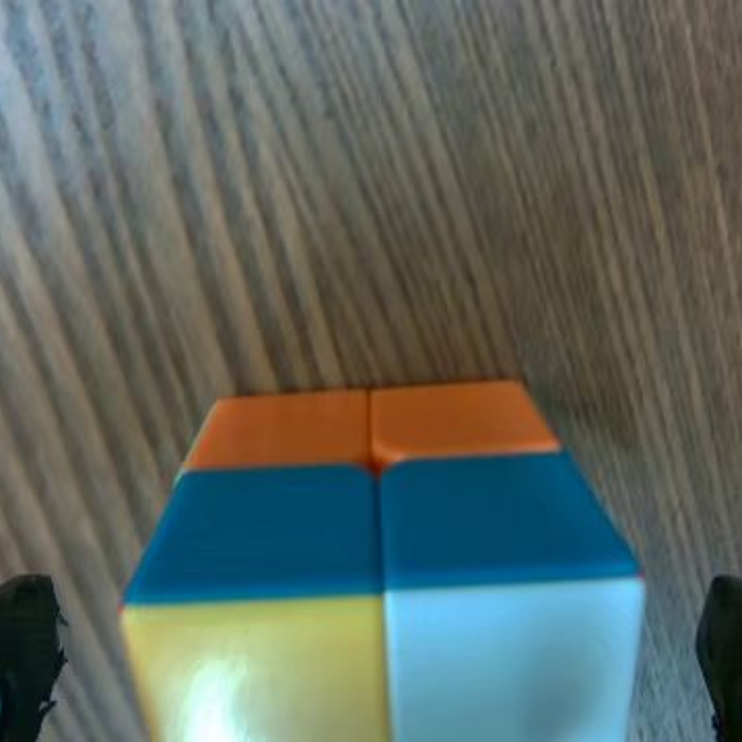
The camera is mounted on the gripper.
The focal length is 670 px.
[request] To get the tool pointing straight at the colour cube, which way do I go and by how much, in m?
[reply] You point straight at the colour cube after moving 0.001 m to the right and 0.025 m up.
